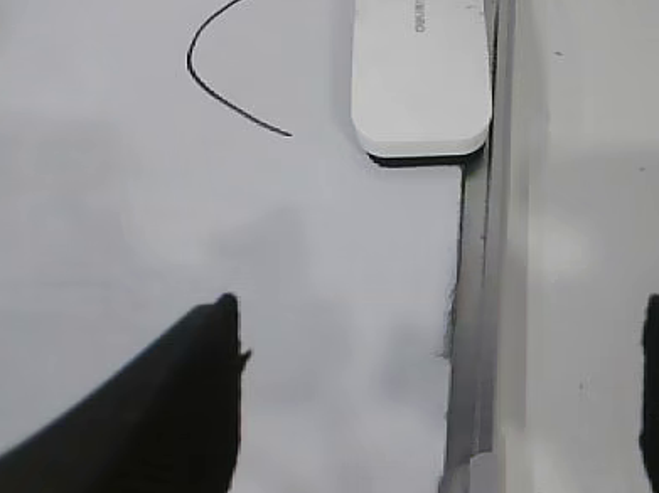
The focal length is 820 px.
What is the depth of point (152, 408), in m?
0.088
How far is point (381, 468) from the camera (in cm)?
28.8
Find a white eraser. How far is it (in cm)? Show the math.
Pixel: (422, 76)
Edge pixels: (354, 52), (487, 52)
Size in the image = 487 - 354 = 133 px
Actual size ≈ 6.1 cm
Depth = focal length × actual size / size in the image = 820 × 6.1 / 133 = 37.6 cm
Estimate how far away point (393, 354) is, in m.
0.314
